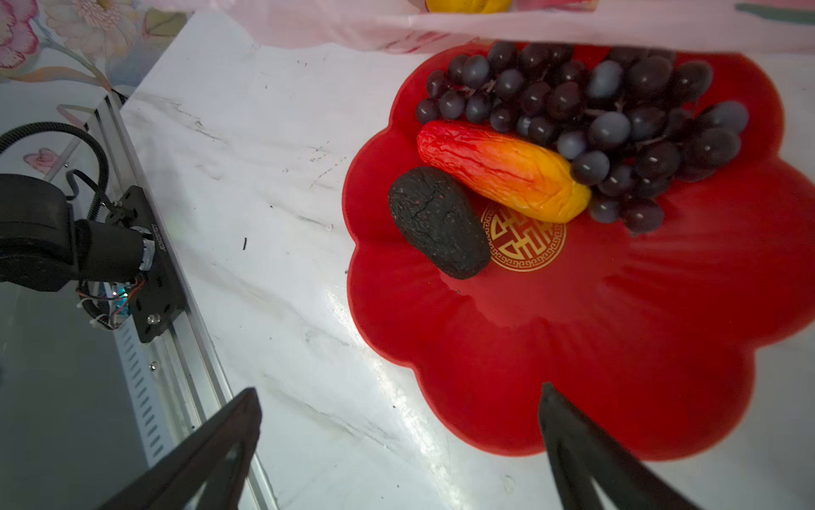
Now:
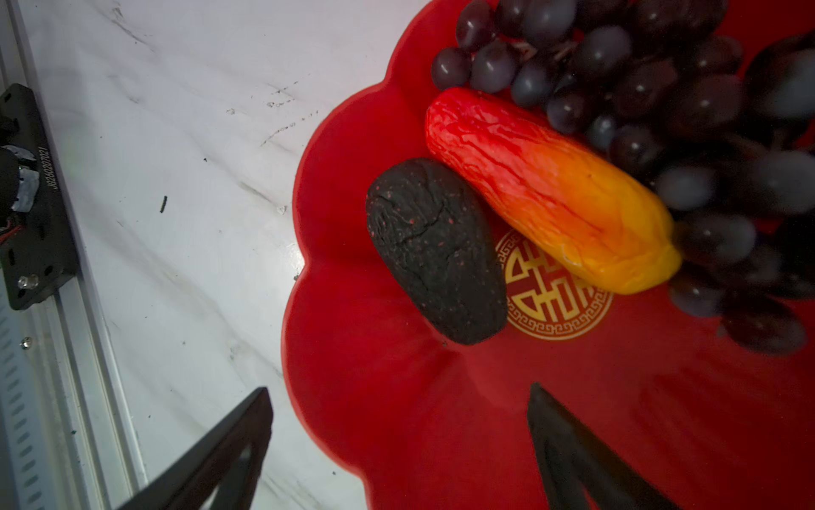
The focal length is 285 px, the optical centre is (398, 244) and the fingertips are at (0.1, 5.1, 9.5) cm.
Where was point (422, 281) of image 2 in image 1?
[431, 237]
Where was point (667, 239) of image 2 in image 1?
[571, 177]
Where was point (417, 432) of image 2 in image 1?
[446, 345]
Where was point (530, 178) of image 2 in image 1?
[484, 161]
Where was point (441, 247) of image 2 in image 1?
[438, 213]
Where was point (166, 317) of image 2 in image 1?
[255, 323]
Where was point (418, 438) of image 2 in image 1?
[448, 349]
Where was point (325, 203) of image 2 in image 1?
[363, 208]
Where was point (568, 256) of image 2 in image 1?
[519, 204]
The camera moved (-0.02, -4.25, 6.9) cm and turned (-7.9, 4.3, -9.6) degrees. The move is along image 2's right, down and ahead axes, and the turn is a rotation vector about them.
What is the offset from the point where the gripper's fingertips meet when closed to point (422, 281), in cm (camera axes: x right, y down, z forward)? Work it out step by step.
Match in image 1: (431, 237)
Lens distortion: small
Without the rotation = (431, 237) rotated by (7.9, -4.3, 9.6) degrees = (414, 202)
Parallax in y = 202 − 281 = -79 px
Pixels from centre = 202 − 244 = -42 px
Depth = (focal length × move down − pixels from centre × move ahead) / parallax = (285 × (-4.25) − (-42) × 6.9) / (-79) = (-1211.25 − (-289.8)) / (-79) = -921.45 / (-79) = 11.7 cm
Right of the camera = (x − centre x) × depth / focal length = (422 − 398) × 11.7 / 285 = 1.0 cm
Down from the camera = (y − centre y) × depth / focal length = (281 − 244) × 11.7 / 285 = 1.5 cm
From the fingertips = (right, down, depth) − fingertips = (1.0, 1.5, 11.7) − (0.1, 5.1, 9.5) = (0.9, -3.6, 2.2) cm
Between the fingers? no
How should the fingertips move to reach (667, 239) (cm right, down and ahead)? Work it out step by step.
Match in image 1: (571, 177)
Lens distortion: small
Without the rotation = (571, 177) rotated by (7.9, -4.3, 9.6) degrees = (560, 166)
Parallax in x = 560 − 667 = -107 px
Pixels from centre = 560 − 398 = 162 px
Depth = (focal length × move right − pixels from centre × move ahead) / parallax = (285 × (-0.02) − 162 × 6.9) / (-107) = (-5.7 − 1117.8) / (-107) = -1123.5 / (-107) = 10.5 cm
Right of the camera = (x − centre x) × depth / focal length = (667 − 398) × 10.5 / 285 = 9.9 cm
Down from the camera = (y − centre y) × depth / focal length = (239 − 244) × 10.5 / 285 = -0.2 cm
From the fingertips = (right, down, depth) − fingertips = (9.9, -0.2, 10.5) − (0.1, 5.1, 9.5) = (9.8, -5.3, 1.0) cm
Between the fingers? no
